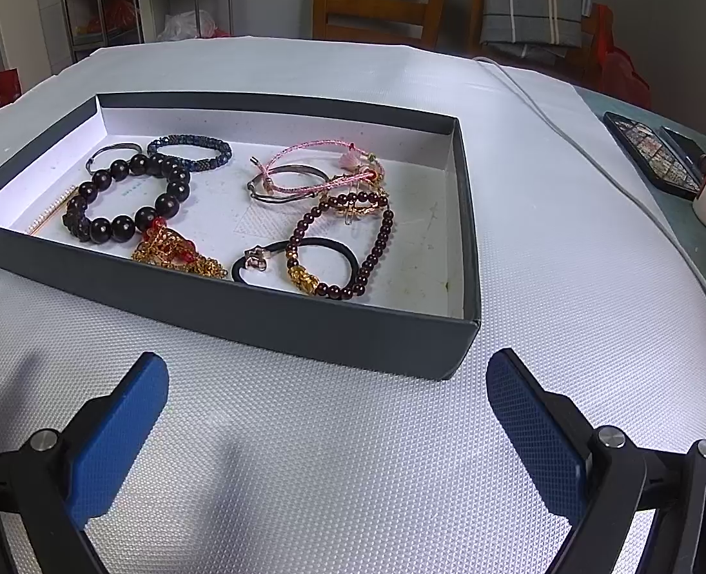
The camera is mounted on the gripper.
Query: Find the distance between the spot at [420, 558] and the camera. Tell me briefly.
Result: The spot at [420, 558] sits about 11.2 cm away.
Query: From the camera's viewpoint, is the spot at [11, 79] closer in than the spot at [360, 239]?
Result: Nope
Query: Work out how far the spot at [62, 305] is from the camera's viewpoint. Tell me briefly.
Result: Roughly 16.6 cm from the viewpoint.
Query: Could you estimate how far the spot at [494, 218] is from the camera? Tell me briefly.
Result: Roughly 23.6 cm from the viewpoint.
